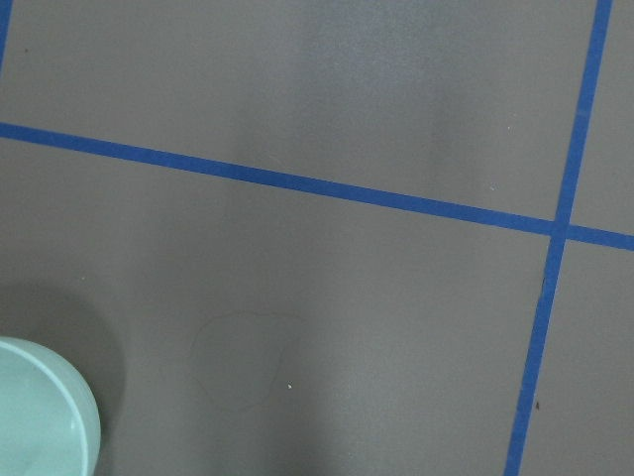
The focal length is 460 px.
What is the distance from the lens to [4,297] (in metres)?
0.320

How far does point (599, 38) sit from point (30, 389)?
0.456 metres

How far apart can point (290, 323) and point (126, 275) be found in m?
0.119

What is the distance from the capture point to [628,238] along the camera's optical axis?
30.6 cm

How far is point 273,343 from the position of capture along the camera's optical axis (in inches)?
12.42

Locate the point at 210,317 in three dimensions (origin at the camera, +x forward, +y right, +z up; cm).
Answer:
(31.6, -7.4, -5.6)

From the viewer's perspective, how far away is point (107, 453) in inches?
12.66

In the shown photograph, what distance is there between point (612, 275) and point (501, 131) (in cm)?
12.2

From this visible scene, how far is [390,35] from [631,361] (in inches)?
10.78

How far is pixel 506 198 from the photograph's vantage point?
0.307 m

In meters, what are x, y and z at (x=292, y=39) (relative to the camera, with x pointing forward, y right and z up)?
(0.309, -0.017, 0.133)

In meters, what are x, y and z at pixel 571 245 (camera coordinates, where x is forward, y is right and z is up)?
(0.307, 0.171, -0.006)

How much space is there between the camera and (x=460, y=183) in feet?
1.011

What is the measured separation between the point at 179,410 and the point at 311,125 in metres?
0.217

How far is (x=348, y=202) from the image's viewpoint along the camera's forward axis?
311 millimetres

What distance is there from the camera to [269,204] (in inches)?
12.32

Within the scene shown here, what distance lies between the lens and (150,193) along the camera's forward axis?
0.315m

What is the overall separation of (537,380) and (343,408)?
13.3 cm
